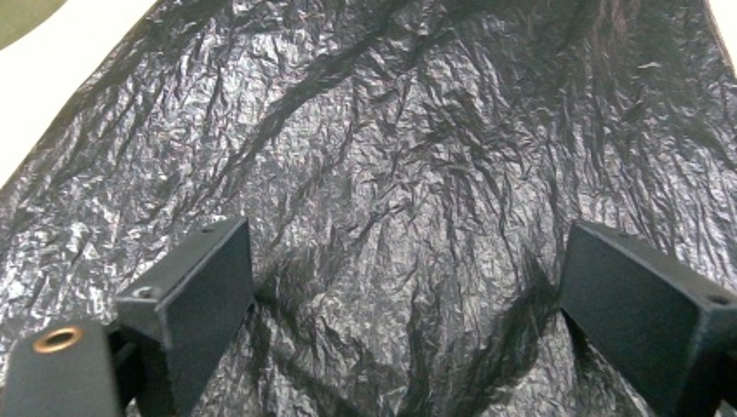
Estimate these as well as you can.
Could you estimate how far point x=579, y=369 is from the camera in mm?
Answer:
roughly 82 mm
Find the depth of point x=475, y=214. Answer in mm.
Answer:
roughly 119 mm
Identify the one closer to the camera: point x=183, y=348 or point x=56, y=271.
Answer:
point x=183, y=348
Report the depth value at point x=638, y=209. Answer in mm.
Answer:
roughly 101 mm
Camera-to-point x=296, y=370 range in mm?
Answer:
roughly 83 mm
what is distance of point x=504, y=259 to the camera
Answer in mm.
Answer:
roughly 111 mm
